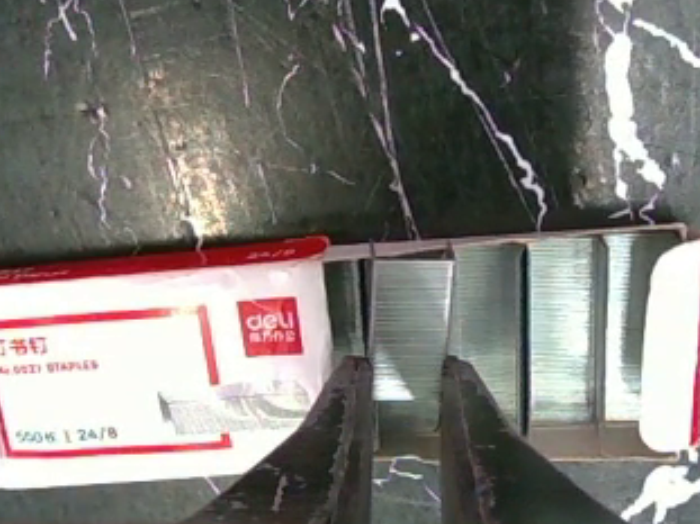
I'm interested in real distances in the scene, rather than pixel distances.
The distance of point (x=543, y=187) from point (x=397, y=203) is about 2.5 centimetres.
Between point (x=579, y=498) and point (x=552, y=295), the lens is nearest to point (x=579, y=498).
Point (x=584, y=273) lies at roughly 14.8 centimetres from the camera.
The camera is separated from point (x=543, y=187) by 14.6 centimetres.
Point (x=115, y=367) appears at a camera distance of 15.4 centimetres.
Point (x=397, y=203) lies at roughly 15.0 centimetres from the camera.
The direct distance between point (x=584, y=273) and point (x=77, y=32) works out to 9.3 centimetres.
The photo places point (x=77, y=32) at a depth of 14.9 centimetres.
